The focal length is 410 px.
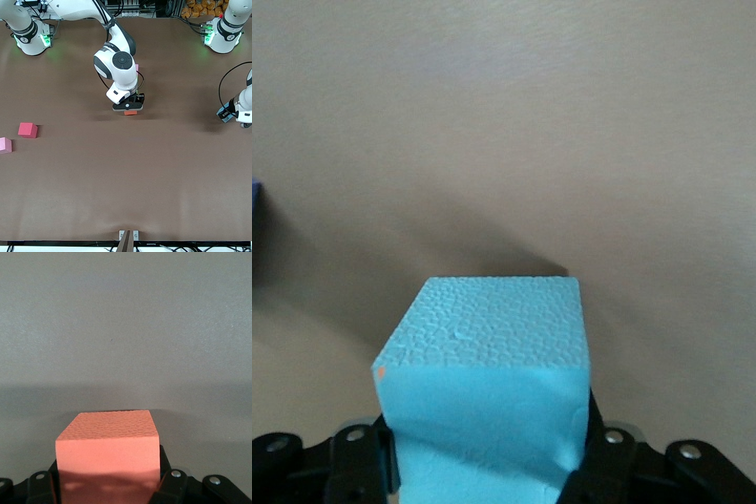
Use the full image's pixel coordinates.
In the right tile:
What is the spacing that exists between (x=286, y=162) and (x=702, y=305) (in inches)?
6.96

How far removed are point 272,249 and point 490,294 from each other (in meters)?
0.104

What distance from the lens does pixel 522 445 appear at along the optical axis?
0.378 feet

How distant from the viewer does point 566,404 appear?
109mm

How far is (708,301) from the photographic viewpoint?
0.513 feet

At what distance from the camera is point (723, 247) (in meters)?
0.149

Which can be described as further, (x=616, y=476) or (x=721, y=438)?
(x=721, y=438)

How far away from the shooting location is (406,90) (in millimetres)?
151

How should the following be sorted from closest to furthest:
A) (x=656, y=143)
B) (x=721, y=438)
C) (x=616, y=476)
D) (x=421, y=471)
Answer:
1. (x=616, y=476)
2. (x=421, y=471)
3. (x=656, y=143)
4. (x=721, y=438)

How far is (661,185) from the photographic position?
0.146 meters

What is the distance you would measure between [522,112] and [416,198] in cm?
5.3

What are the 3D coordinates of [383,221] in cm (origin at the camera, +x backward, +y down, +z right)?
(-16.9, -1.3, -4.9)

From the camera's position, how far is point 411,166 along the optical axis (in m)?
0.160

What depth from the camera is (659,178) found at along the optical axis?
0.146m

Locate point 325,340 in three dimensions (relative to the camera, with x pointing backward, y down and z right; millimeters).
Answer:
(-192, 41, -83)

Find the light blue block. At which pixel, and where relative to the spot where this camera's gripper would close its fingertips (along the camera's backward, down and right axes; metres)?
[483,368], offset (0.055, -0.033, -0.003)

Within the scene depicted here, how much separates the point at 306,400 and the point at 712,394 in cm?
19.2

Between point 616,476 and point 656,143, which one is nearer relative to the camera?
point 616,476
